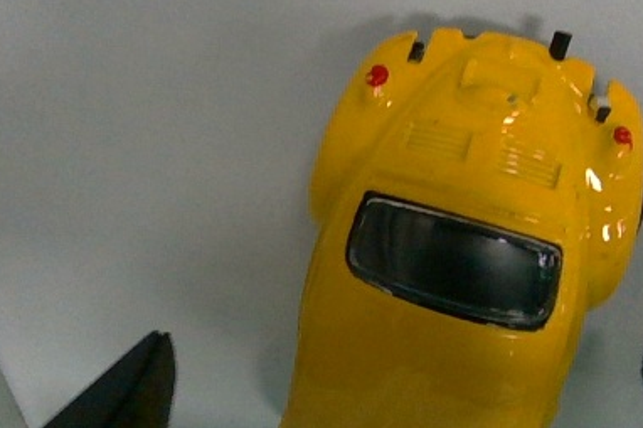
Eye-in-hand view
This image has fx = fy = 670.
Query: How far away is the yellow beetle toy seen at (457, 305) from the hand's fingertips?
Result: The yellow beetle toy seen at (457, 305) is 20 mm away.
